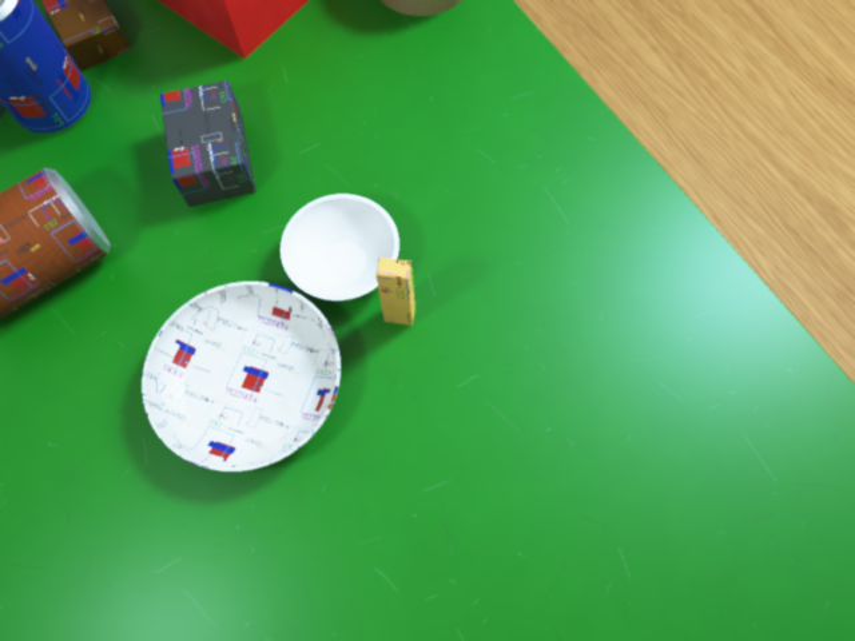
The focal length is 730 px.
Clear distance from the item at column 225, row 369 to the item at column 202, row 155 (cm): 9.0
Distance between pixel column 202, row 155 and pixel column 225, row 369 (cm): 16.4
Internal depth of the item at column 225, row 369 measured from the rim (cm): 2.4
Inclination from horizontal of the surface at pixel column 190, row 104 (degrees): 0
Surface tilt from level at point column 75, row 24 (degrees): 0
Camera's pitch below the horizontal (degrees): 68
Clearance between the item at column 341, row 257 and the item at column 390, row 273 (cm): 0.6
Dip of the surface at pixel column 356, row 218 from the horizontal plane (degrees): 47
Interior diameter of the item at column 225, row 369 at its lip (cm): 13.3
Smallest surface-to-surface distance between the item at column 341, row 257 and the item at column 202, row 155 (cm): 5.4
